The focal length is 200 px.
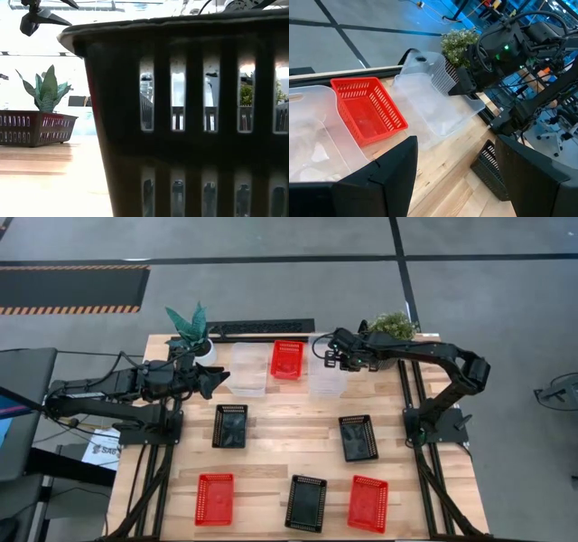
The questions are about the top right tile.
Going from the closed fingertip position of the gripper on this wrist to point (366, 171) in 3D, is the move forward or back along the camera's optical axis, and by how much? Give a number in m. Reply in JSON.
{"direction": "back", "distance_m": 0.043}

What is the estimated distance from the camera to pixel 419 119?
49.5 centimetres

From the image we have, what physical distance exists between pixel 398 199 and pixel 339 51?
84.63 inches

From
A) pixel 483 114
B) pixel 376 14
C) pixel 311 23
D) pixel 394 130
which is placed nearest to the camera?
pixel 394 130

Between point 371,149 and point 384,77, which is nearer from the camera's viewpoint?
point 371,149

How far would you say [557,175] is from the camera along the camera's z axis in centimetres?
6.1

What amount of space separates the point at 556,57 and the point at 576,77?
8.20 inches

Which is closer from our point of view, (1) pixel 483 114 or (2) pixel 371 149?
(2) pixel 371 149

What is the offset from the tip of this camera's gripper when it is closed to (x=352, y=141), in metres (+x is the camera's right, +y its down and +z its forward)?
(-0.158, 0.039, 0.245)

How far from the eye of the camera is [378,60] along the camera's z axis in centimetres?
219.4

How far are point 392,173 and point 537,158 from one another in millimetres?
55

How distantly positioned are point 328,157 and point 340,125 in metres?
0.063

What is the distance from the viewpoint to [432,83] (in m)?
0.692

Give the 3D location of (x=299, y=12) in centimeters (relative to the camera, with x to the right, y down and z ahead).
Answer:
(-132.0, -94.8, 194.9)

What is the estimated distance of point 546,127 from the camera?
357.7cm

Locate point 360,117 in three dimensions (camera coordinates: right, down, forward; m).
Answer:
(-0.167, 0.020, 0.453)

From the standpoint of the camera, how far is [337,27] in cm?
214.2

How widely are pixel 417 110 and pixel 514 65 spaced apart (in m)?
0.248

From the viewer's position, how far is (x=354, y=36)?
223.2 centimetres

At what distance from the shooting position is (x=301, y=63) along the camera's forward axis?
1565 millimetres

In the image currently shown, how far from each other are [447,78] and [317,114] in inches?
15.80

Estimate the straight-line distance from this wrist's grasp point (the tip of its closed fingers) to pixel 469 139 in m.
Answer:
0.552

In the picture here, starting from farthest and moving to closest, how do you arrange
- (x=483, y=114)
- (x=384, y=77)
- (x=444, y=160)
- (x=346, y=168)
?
(x=483, y=114) > (x=384, y=77) > (x=444, y=160) > (x=346, y=168)

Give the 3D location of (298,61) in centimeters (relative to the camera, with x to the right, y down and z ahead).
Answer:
(-107.0, -37.0, 156.2)

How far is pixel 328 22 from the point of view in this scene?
2.118 m

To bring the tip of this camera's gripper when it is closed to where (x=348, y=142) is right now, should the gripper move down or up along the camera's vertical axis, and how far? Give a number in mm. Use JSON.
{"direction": "down", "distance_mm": 44}

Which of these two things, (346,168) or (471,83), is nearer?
(346,168)
